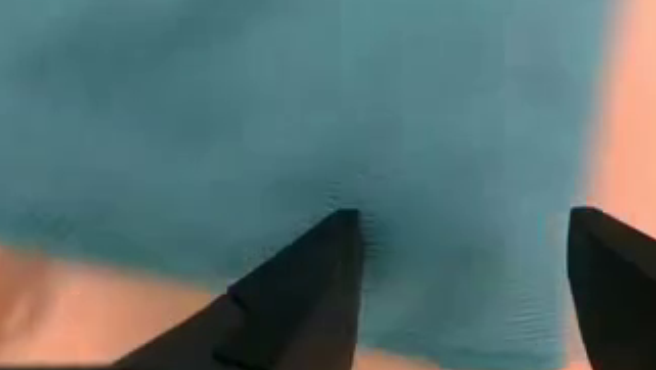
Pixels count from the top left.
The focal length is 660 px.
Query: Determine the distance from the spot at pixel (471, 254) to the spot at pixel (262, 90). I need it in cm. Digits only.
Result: 5.3
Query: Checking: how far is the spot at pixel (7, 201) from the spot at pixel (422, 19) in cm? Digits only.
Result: 8.1
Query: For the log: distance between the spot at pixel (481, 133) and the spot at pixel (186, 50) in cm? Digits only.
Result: 6.0
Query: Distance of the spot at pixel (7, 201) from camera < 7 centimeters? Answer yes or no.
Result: no
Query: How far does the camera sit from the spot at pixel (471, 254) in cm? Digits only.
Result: 13.6
